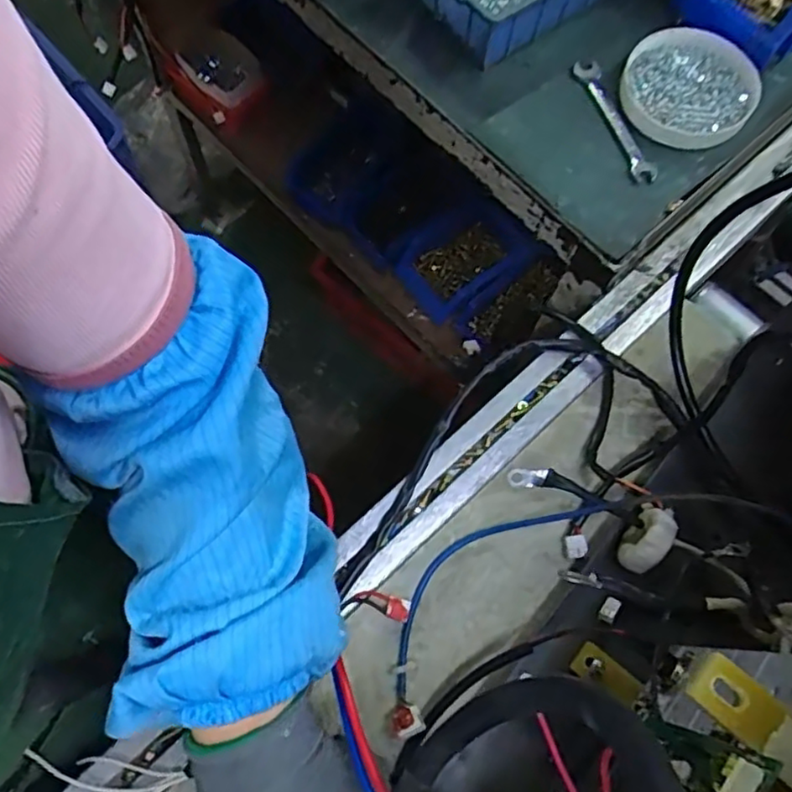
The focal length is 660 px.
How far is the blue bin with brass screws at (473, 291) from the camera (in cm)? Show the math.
Edges: (416, 304), (509, 214)
Physical size ≈ 18.1 cm
Size in pixels = √((509 - 416)² + (304 - 214)²) = 129 px
Depth = focal length · physical size / size in pixels = 660 · 18.1 / 129 = 92.6 cm
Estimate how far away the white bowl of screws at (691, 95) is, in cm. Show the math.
Edges: (619, 88), (762, 88)
Physical size ≈ 12.0 cm
Size in pixels = 762 - 619 = 143 px
Depth = focal length · physical size / size in pixels = 660 · 12.0 / 143 = 55.4 cm
